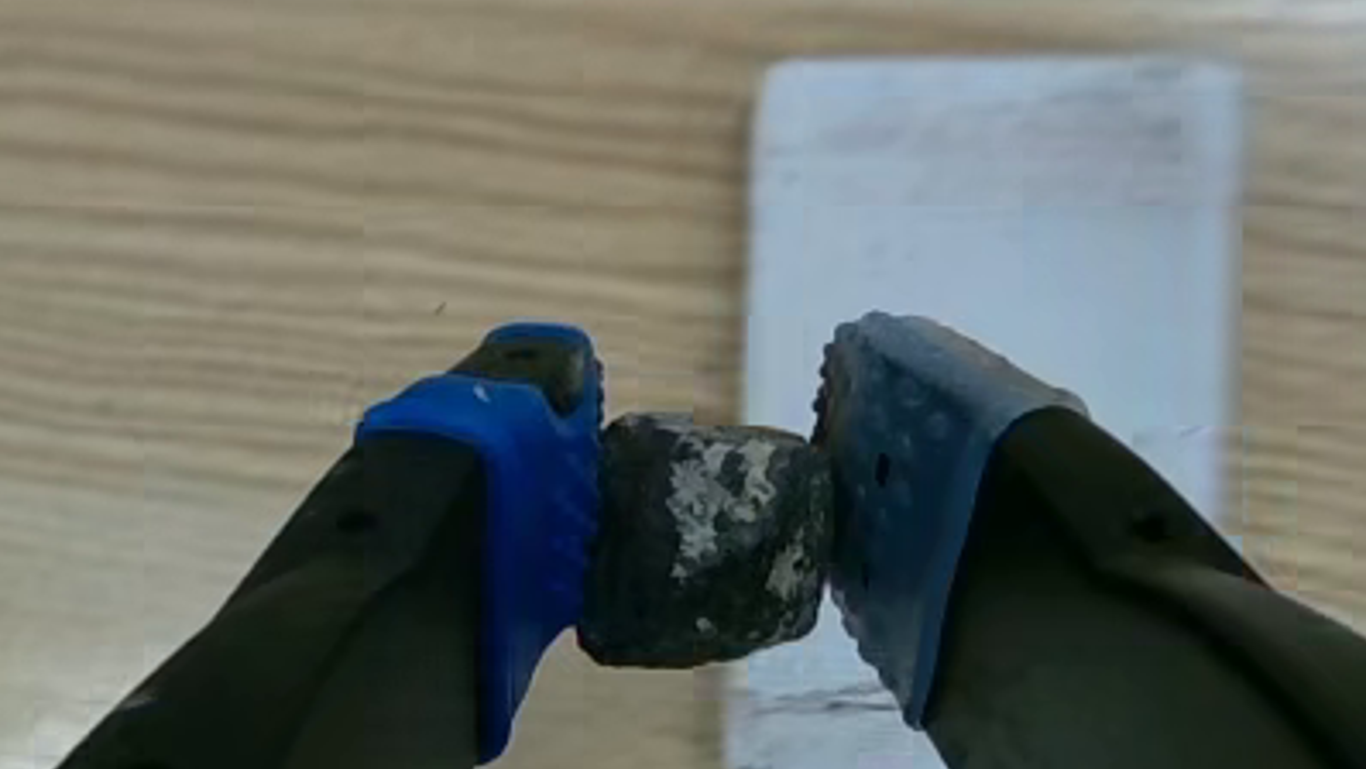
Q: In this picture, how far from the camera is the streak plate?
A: 172mm
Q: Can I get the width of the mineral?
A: 21mm
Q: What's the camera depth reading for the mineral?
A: 126mm
